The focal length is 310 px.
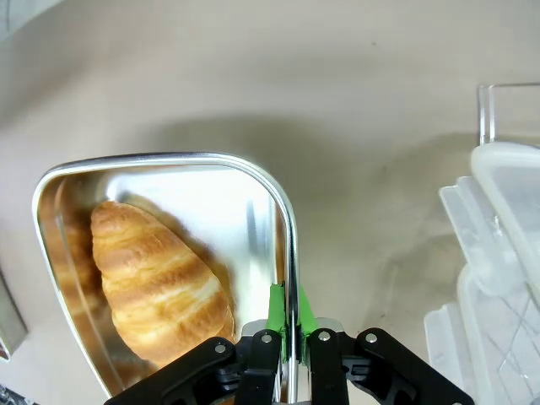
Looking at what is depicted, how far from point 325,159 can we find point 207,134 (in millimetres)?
82

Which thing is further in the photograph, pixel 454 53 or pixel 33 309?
pixel 33 309

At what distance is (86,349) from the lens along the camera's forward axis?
15.2 cm

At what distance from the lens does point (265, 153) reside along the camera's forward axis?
8.03 inches

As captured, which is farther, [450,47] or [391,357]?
[450,47]

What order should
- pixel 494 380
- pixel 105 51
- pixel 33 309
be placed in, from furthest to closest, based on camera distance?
pixel 33 309 > pixel 105 51 > pixel 494 380

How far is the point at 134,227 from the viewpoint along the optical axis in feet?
0.54

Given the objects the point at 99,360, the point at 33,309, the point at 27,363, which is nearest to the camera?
the point at 99,360

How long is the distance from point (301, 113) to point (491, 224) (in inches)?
5.25

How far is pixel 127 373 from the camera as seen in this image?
0.18 meters

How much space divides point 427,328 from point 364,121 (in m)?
0.14

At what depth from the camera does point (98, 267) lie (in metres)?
0.16

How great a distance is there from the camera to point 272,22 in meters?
0.18

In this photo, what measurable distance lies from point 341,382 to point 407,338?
203 mm

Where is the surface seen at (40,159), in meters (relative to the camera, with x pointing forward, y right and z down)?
(0.223, -0.211, -0.047)

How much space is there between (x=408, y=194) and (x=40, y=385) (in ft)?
2.04

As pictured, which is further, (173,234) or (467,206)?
(173,234)

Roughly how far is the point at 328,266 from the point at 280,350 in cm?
13.5

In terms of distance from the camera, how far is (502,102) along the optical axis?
171 millimetres

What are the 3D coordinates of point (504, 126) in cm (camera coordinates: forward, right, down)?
(17.6, 17.6, -6.2)

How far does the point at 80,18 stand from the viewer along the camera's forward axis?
0.18 meters

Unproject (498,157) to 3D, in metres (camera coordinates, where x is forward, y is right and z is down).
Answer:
(0.142, 0.134, -0.031)

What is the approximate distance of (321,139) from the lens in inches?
7.76
